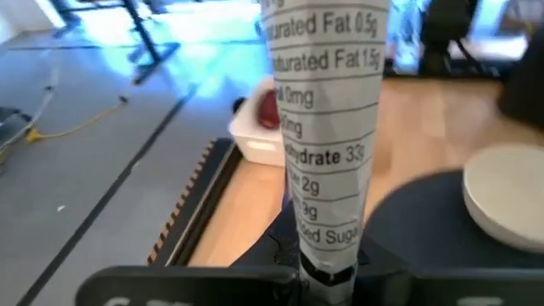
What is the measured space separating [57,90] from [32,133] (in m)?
0.720

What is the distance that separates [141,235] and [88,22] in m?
4.008

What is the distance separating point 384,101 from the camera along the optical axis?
639 millimetres

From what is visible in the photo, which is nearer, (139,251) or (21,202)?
(139,251)

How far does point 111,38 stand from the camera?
3.671 meters

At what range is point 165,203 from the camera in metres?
1.698

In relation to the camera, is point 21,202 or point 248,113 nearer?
point 248,113

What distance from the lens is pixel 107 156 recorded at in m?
2.103

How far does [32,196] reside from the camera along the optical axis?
76.14 inches

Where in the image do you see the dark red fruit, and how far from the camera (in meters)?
(270,108), 0.608 meters

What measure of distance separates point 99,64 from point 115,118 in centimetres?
124.1

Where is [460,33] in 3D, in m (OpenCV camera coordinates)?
(0.378, -0.240, 0.567)

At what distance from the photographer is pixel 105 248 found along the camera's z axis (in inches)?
60.96

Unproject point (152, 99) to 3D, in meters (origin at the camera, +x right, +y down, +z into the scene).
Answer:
(-1.061, -0.475, 2.555)

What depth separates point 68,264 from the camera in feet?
4.958

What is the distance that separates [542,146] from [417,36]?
40.6 centimetres

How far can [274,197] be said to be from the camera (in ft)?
1.690

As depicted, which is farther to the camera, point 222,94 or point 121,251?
point 222,94
